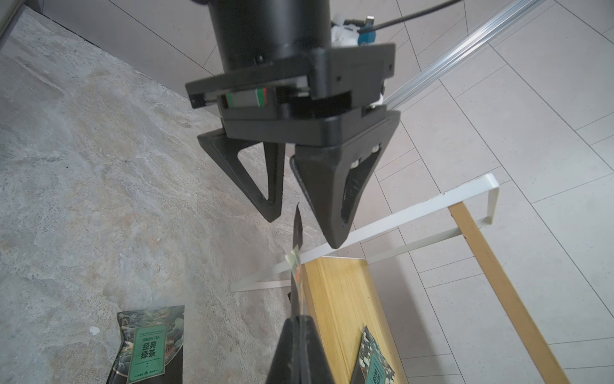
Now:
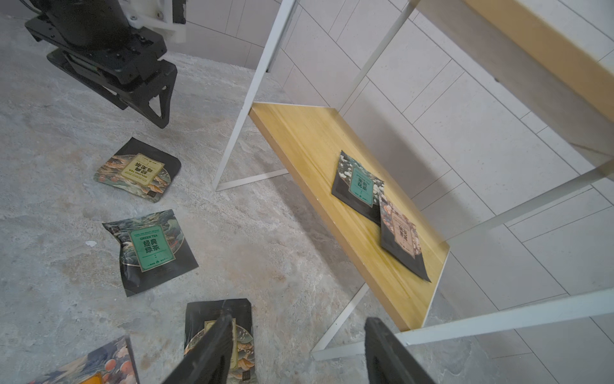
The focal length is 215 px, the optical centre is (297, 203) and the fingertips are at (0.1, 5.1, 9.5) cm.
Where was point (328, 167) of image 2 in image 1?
[351, 348]
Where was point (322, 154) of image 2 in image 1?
[348, 328]
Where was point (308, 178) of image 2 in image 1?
[333, 365]
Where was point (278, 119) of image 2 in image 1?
[321, 278]
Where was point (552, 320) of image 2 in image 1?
out of view
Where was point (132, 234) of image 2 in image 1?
[137, 332]
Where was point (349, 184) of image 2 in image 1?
[366, 378]
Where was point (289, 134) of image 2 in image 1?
[327, 299]
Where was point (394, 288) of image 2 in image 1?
out of view
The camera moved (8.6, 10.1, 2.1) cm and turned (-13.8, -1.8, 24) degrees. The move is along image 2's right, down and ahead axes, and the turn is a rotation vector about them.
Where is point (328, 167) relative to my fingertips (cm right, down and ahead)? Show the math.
Match in image 1: (351, 348)
Lens distortion: small, but non-square pixels can throw off triangulation
Depth by eye ≈ 27.4 cm
Right of the camera ≈ 3.9 cm
Down from the camera ≈ -4.2 cm
From the fingertips = (right, down, depth) - fingertips = (3.9, -4.2, 27.4) - (0.1, 5.1, 9.5) = (3.8, -9.3, 17.9) cm
Would closing now pinch that exact spot? no
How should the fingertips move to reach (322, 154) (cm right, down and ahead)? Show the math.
Match in image 1: (348, 328)
Lens distortion: small, but non-square pixels can throw off triangulation
Depth by eye ≈ 28.4 cm
Right of the camera ≈ 3.2 cm
Down from the camera ≈ -5.9 cm
From the fingertips = (right, down, depth) - fingertips = (3.2, -5.9, 28.4) - (0.1, 5.1, 9.5) = (3.1, -11.0, 18.9) cm
Would closing now pinch that exact spot? no
